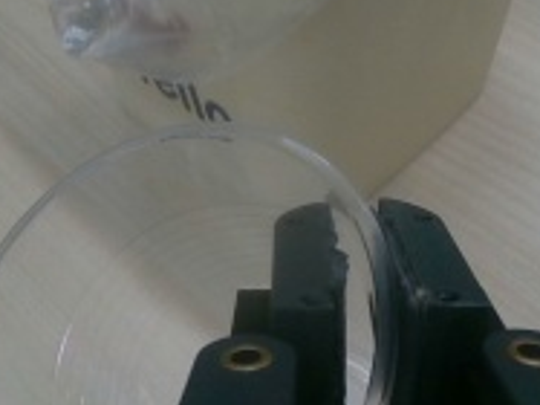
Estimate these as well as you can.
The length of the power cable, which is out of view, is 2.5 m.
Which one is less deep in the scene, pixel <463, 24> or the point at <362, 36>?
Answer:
the point at <362, 36>
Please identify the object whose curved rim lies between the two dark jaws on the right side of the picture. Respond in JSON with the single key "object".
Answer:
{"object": "clear round container"}
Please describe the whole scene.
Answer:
A dark gripper with two jaws reaches in from the lower right, with the wall of a transparent round container between its jaws. Behind it stands a cream or yellowish box-like object bearing dark lettering, and another transparent item is partly visible at the top left. Everything rests on a light surface with a wood-grain pattern.
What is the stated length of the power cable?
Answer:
The stated length of the power cable is 2.5 m.
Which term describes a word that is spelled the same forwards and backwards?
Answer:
A palindrome
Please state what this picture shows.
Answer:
The picture shows a dark two-jawed gripper positioned around the rim of a clear round container on a pale wood-grain surface, with a cream-coloured box-like object behind it.
